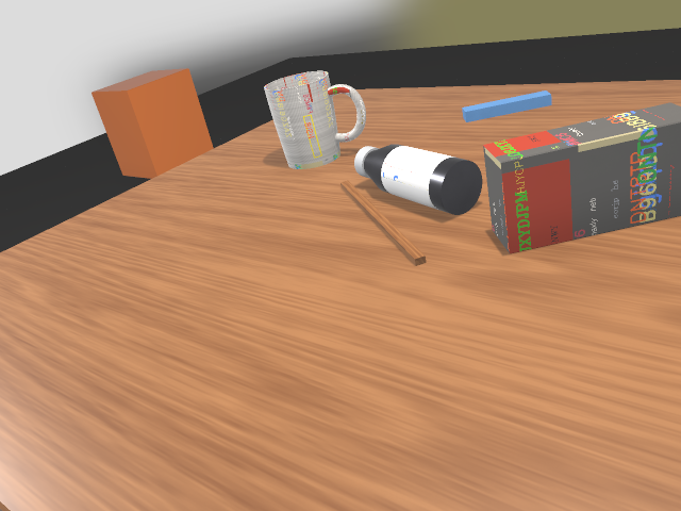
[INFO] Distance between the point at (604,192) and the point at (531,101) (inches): 12.9
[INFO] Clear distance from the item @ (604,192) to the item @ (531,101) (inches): 10.9
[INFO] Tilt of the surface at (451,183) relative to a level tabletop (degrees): 90
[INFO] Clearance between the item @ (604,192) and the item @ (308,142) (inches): 10.0
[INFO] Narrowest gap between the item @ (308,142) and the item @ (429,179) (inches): 3.2
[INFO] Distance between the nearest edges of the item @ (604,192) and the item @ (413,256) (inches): 2.2
